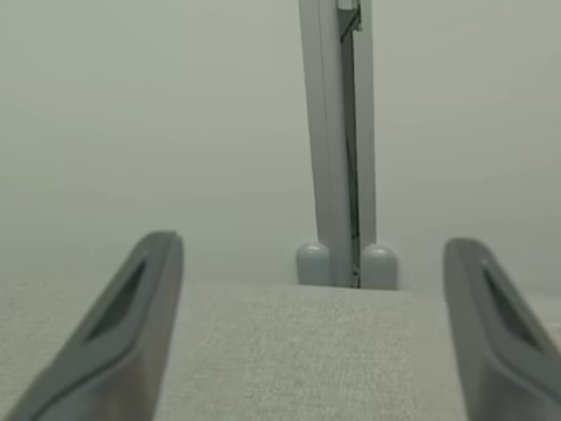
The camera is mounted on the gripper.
Prompt: camera to the spot at (458, 22) distance pls
Measure in millimeters.
Response: roughly 590 millimeters

Prompt: Okay, the spot at (247, 386) versus the spot at (61, 320): which one's closer to the camera?
Response: the spot at (247, 386)

Prompt: Along the viewing direction, how far away is the spot at (383, 90), in millimeters?
Response: roughly 637 millimeters

